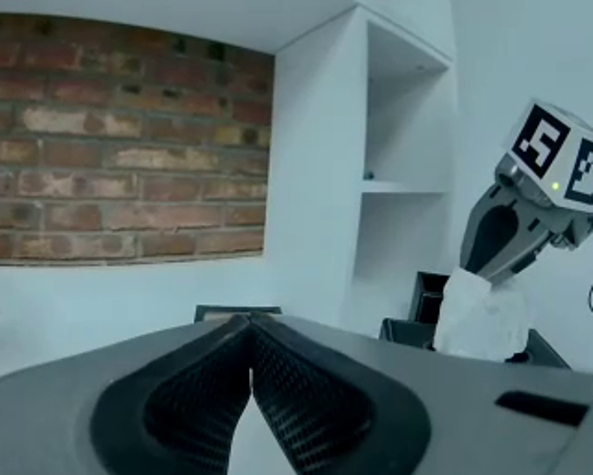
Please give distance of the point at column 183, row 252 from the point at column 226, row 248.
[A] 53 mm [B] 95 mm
[B]
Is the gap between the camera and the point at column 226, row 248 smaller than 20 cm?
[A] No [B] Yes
[A]
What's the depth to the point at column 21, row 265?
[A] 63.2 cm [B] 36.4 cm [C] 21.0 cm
[B]
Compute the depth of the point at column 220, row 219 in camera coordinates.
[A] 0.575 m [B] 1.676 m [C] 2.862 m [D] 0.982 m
[A]
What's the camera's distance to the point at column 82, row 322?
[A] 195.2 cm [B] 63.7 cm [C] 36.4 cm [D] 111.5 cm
[C]
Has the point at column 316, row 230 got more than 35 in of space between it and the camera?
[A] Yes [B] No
[B]
